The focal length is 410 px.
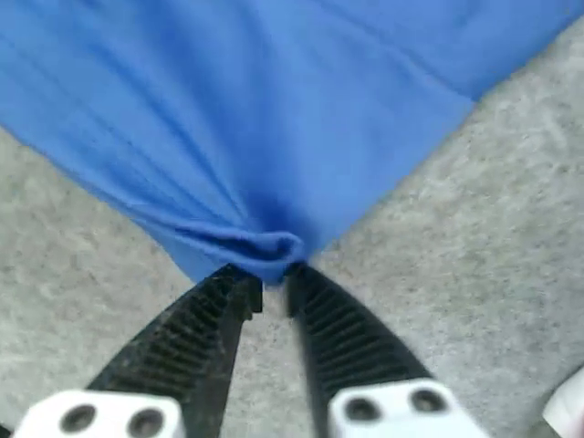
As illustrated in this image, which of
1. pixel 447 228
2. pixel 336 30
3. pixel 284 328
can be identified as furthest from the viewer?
pixel 284 328

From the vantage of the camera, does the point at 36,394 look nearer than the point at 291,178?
No

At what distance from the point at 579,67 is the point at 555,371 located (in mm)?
122

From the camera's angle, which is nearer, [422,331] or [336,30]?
[336,30]

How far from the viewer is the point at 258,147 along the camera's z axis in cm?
13.3

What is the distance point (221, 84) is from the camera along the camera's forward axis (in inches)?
4.99

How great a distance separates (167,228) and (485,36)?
4.41 inches

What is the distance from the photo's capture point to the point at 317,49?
0.122 metres

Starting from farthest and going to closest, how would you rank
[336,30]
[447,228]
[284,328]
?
1. [284,328]
2. [447,228]
3. [336,30]

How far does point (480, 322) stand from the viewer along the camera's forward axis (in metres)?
0.162

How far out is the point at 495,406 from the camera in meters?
0.181

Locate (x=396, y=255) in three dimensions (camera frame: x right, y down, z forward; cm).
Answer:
(4.0, 1.5, 15.0)

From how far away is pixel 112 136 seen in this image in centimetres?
13.3

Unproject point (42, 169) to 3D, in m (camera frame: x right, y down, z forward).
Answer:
(-0.084, -0.016, 0.142)

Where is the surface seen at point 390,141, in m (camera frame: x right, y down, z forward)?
(0.032, -0.023, 0.130)

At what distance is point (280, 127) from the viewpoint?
13.0cm

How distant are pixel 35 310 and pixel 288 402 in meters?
0.113

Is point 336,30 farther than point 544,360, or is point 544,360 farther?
point 544,360

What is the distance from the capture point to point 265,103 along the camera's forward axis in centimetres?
12.8

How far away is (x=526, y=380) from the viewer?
17.4 cm

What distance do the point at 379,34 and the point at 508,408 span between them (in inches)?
6.51

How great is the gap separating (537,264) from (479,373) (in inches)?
2.13

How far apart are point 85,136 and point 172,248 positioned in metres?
0.047
